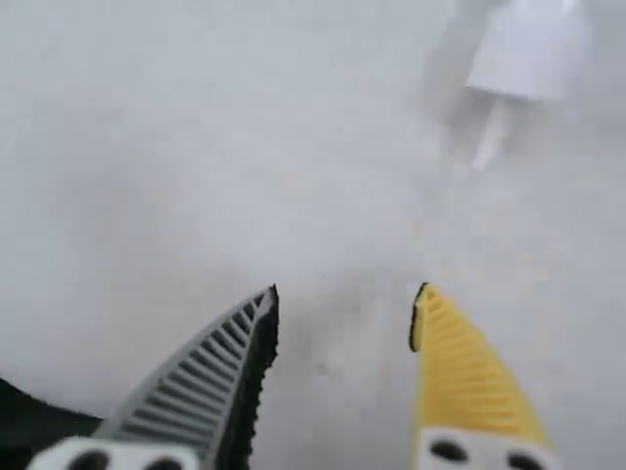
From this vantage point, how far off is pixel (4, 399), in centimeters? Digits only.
20.1
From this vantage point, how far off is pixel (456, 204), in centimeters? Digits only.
13.1
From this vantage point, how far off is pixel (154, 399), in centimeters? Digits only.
8.7
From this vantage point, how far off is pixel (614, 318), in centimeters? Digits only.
13.5
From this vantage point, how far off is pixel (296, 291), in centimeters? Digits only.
15.7
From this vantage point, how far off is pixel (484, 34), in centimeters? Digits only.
11.3
